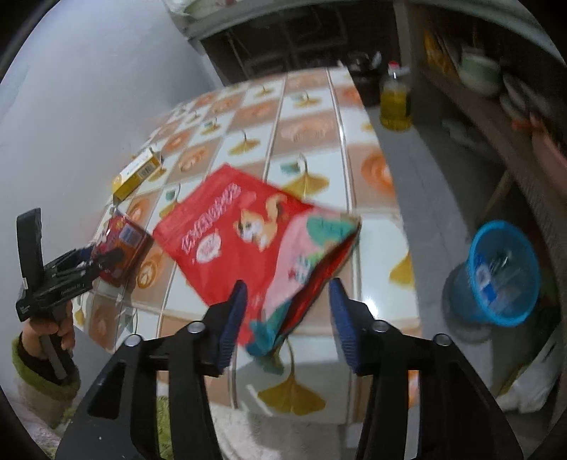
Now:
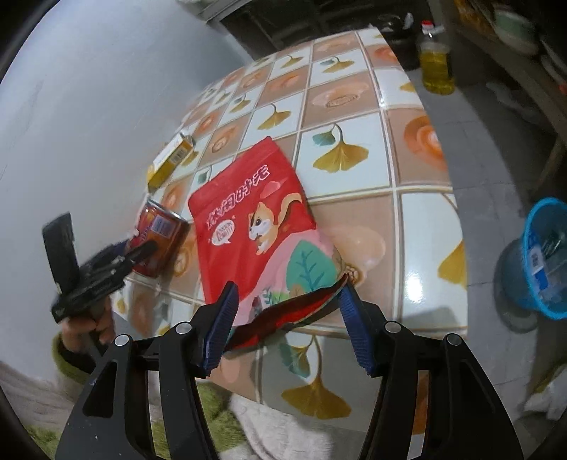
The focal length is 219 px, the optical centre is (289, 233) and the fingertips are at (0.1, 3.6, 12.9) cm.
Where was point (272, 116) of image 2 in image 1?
[242, 143]
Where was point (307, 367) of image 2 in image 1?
[280, 366]
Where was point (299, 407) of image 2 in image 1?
[276, 405]
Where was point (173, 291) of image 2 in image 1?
[138, 302]
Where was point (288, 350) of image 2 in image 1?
[261, 352]
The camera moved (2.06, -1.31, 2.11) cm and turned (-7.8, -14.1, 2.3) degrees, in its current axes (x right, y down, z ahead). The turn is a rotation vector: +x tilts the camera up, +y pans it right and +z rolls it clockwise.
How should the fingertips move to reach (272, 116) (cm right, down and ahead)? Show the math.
In image 1: (242, 143)
Lens distortion: too large to triangulate
Depth ~ 27.5 cm
Right of the camera ~ -2.5 cm
Down from the camera ~ -16.4 cm
Offset = (right, down, depth) - fingertips = (-2.5, -16.4, 27.5) - (0.1, 3.6, 12.9) = (-2.6, -20.0, 14.6) cm
Between the fingers? no
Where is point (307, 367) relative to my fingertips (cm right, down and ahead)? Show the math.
In image 1: (280, 366)
Lens distortion: noticeable, but triangulation still works here
Without the rotation = (280, 366) rotated by (7.8, 14.1, -2.3) degrees = (338, 330)
Parallax in y = 330 - 367 = -37 px
Pixels from centre = 330 - 233 = 97 px
Depth = (focal length * move down - pixels from centre * move ahead) / parallax = (219 * (-1.31) - 97 * 2.11) / (-37) = (-286.89 - 204.67) / (-37) = -491.56 / (-37) = 13.3 cm
Right of the camera ~ 1.2 cm
Down from the camera ~ 9.5 cm
Offset = (right, down, depth) - fingertips = (1.2, 9.5, 13.3) - (0.1, 3.6, 12.9) = (1.1, 5.9, 0.4) cm
Between the fingers? no
